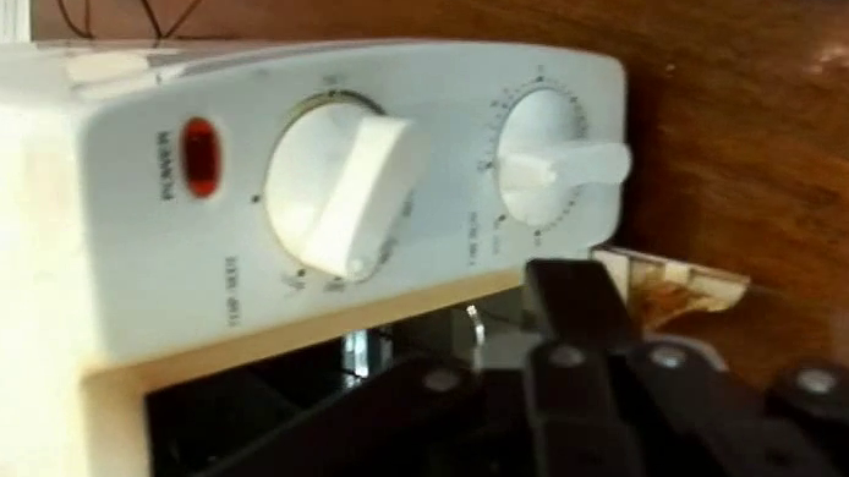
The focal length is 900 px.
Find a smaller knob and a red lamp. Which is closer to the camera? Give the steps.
Smaller knob: pixel (544, 160), depth ≈ 23.6 cm
Red lamp: pixel (202, 159), depth ≈ 18.4 cm
Depths: 18.4 < 23.6
Answer: red lamp
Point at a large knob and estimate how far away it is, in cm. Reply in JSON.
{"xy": [343, 185], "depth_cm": 19.6}
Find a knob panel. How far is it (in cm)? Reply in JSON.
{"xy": [453, 235], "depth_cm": 23.8}
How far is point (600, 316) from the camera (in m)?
0.143
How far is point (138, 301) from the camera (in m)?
0.178
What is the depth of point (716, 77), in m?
0.284
